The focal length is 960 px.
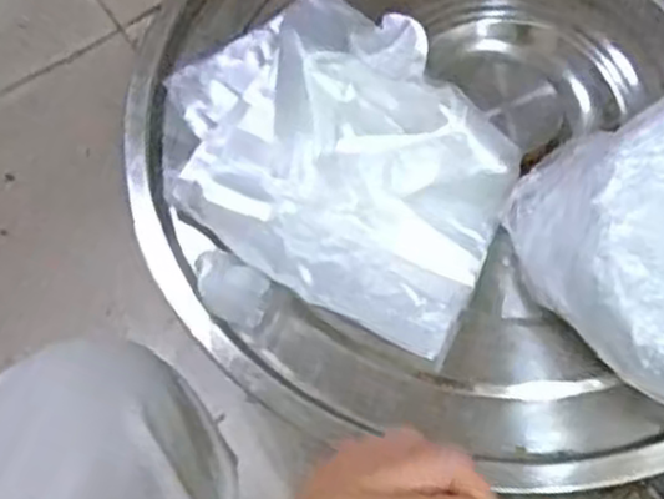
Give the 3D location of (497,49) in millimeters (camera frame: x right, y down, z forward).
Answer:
(93, -112, 531)

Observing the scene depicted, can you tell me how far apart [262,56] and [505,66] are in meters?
0.140

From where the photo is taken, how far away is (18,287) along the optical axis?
0.959m

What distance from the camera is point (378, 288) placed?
0.474 m

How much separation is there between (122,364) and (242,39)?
199 mm

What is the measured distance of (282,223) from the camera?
502 millimetres

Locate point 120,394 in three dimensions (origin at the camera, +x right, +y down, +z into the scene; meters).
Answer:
(-0.111, 0.076, 0.519)

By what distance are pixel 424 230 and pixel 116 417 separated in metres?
0.186

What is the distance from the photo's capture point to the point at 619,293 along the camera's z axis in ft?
1.294

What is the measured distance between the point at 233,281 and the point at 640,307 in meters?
0.203

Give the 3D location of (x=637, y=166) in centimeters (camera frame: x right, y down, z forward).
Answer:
(13.4, -3.6, 41.2)

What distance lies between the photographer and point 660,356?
1.276 feet

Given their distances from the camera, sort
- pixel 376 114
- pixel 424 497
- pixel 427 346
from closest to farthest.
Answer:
pixel 424 497
pixel 427 346
pixel 376 114

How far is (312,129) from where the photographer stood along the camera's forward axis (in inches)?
19.74

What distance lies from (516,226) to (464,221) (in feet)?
0.115

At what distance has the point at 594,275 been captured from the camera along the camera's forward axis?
1.334 ft

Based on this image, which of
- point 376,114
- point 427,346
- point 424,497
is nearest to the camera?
point 424,497

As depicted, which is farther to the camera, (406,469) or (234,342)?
(234,342)

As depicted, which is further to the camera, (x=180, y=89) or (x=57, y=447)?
(x=180, y=89)

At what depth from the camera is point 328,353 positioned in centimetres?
49.5

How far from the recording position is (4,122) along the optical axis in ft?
3.370

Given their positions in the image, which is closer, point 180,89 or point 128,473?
point 128,473

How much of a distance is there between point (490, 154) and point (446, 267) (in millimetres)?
64
